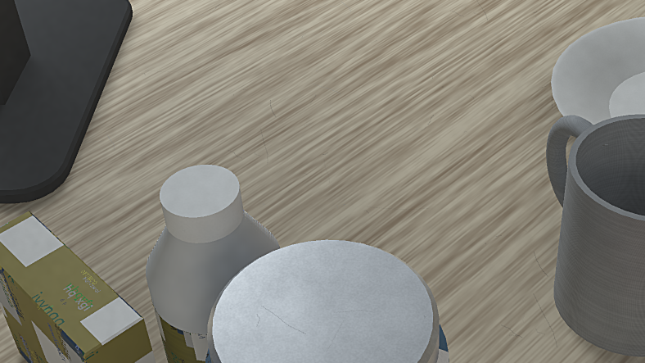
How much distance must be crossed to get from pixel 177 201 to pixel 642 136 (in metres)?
0.22

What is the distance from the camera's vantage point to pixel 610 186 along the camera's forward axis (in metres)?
0.48

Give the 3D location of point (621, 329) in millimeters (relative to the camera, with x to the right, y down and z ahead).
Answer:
(134, 67, 451)

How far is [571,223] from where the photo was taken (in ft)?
1.45

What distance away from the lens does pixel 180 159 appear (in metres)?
0.59

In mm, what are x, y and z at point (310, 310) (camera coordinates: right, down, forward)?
(-4, 42, 331)

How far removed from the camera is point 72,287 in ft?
1.35

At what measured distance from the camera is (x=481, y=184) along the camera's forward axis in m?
0.56

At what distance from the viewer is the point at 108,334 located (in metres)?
0.39

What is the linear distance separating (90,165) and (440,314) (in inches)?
9.17

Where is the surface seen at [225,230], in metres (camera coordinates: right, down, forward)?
(-0.036, 0.018, 0.376)

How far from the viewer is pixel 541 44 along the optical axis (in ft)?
2.16

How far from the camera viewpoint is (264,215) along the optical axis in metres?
0.55

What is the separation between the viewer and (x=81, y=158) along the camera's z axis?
0.60 meters

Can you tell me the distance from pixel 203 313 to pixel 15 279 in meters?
0.09

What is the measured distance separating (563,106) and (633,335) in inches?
6.48
